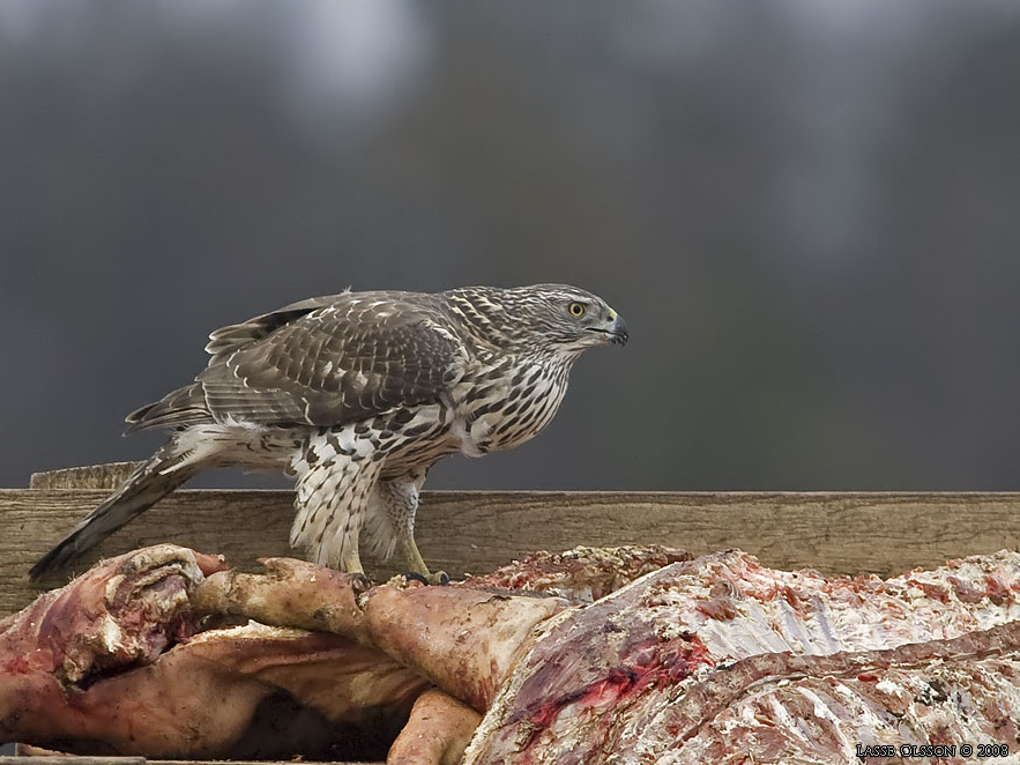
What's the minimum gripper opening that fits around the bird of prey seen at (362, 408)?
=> Roughly 24cm.
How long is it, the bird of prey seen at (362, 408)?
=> It's 52cm long.
